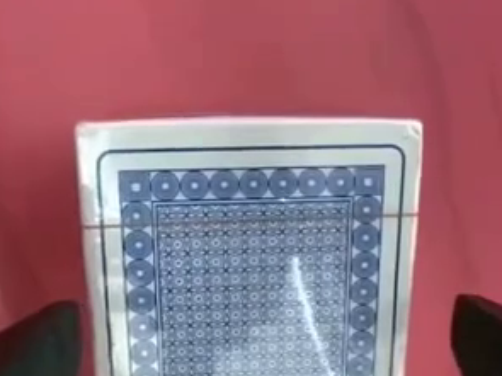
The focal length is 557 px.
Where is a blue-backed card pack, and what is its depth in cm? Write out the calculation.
Location: (247, 322)
Edge pixels: (94, 331), (407, 316)
Span in the image = sqrt((407 - 94)**2 + (331 - 316)**2) = 313 px
Actual span ~ 6.3 cm
Depth = focal length * actual span / span in the image = 557 * 6.3 / 313 = 11.2 cm
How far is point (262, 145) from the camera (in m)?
0.10
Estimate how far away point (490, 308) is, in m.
0.10
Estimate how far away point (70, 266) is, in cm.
12.9
